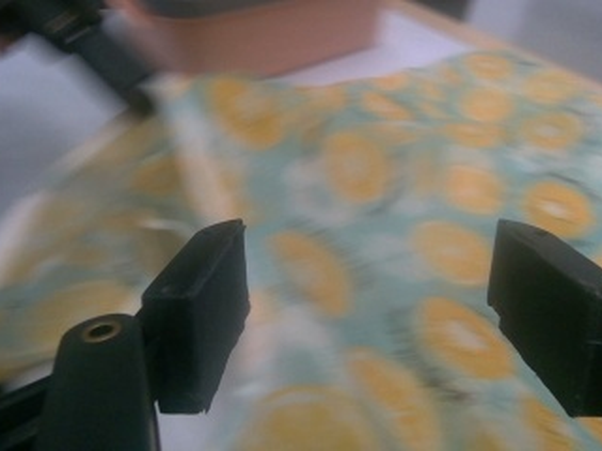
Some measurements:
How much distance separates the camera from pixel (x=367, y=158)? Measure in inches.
Pixel (x=367, y=158) sits about 11.4 inches away.

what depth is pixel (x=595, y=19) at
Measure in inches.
50.1 inches, roughly.

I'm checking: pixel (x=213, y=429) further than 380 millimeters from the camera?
no

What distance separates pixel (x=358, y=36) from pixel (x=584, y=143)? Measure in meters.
roughly 0.252 meters

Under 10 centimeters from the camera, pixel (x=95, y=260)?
no

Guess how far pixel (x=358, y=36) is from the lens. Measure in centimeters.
It's 43.4 centimeters away.

